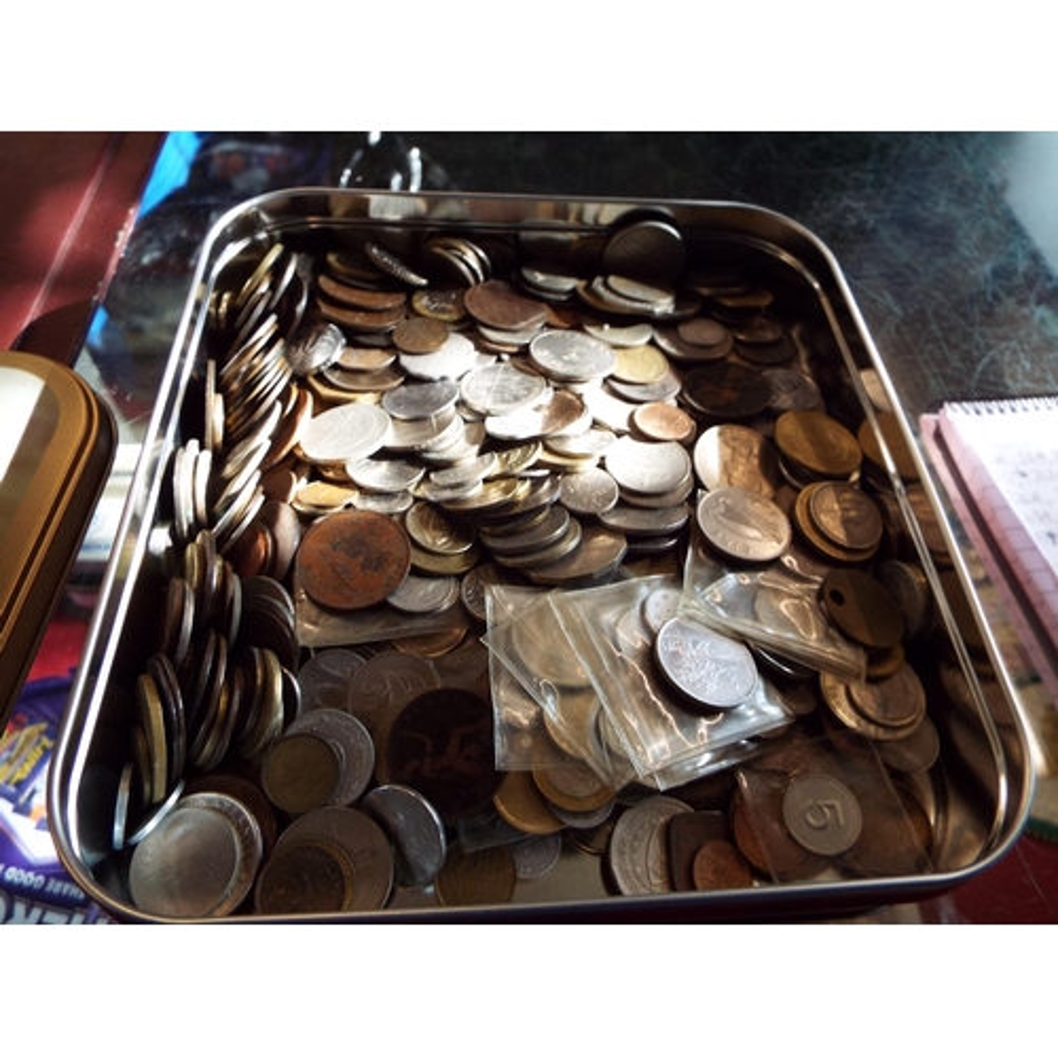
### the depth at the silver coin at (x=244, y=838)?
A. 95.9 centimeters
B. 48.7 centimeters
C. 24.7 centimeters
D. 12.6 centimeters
C

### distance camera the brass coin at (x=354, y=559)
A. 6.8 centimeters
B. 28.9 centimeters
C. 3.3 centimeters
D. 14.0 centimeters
B

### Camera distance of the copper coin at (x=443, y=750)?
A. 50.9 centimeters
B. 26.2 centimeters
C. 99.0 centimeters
B

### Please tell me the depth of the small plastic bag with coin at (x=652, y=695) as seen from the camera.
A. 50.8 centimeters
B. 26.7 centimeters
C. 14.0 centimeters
B

